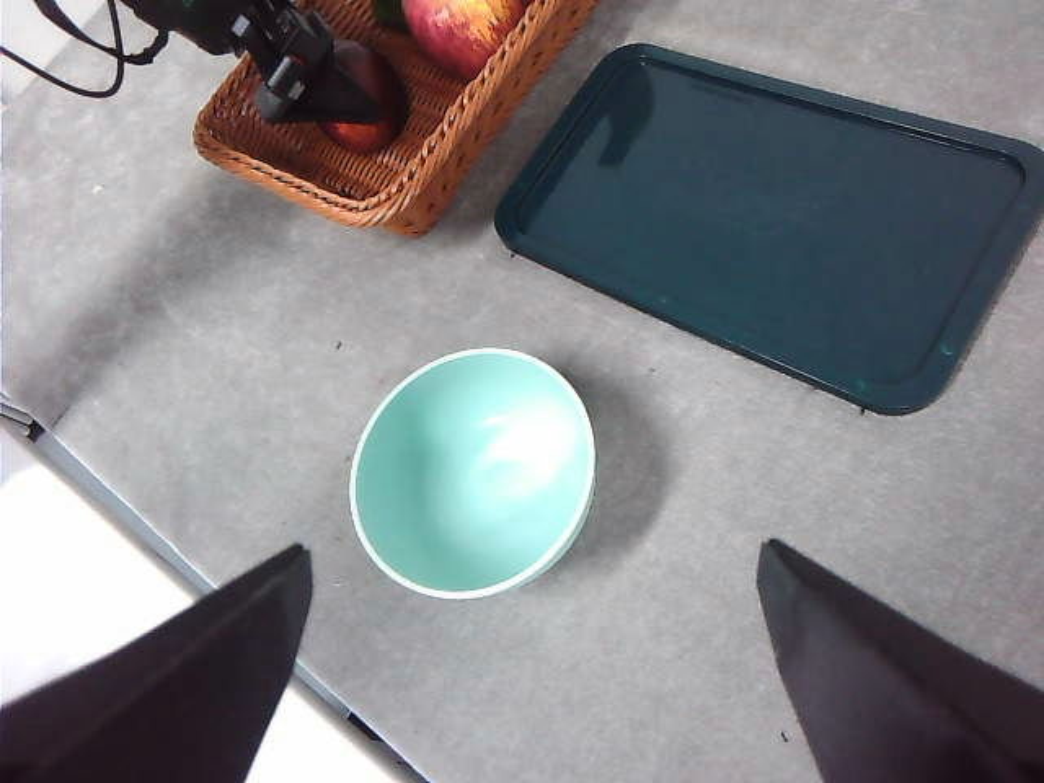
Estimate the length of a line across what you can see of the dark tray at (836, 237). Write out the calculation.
Real span ≈ 26.8 cm
Edge pixels: (566, 110), (994, 296)
Span in the image = sqrt((994 - 566)^2 + (296 - 110)^2) = 467 px
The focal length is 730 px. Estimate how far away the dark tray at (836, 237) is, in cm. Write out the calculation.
Depth = focal length * real span / span in the image = 730 * 26.8 / 467 = 41.9 cm
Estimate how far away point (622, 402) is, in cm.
39.0
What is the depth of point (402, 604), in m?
0.381
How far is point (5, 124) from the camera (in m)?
0.677
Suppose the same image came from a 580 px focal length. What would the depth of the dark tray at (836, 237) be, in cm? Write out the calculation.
Depth = focal length * real span / span in the image = 580 * 26.8 / 467 = 33.3 cm
